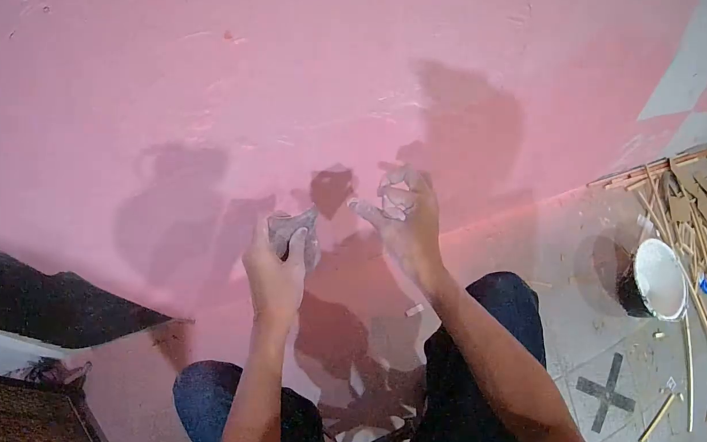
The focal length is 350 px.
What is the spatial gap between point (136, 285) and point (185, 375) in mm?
491

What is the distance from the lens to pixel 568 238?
1.193 meters

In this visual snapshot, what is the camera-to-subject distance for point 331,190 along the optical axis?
77.2 centimetres

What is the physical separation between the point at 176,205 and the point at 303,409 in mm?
527

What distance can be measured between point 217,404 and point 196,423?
0.153ft

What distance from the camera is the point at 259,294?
1.361 ft

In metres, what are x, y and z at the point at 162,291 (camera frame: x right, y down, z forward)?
(-0.569, 0.200, 0.920)

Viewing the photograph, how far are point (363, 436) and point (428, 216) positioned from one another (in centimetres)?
83.3

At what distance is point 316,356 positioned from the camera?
3.476ft

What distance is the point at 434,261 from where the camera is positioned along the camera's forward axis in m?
0.418

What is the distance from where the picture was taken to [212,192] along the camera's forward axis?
66.0 cm

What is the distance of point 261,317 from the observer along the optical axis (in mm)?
410

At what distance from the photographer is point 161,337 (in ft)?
3.608

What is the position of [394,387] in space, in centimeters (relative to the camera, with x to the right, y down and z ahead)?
(14.0, 51.4, 100.8)

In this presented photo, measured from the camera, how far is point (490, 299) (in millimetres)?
482

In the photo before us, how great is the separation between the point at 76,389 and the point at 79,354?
0.634 ft

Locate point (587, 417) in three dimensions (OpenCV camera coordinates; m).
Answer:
(0.818, 0.608, 0.848)
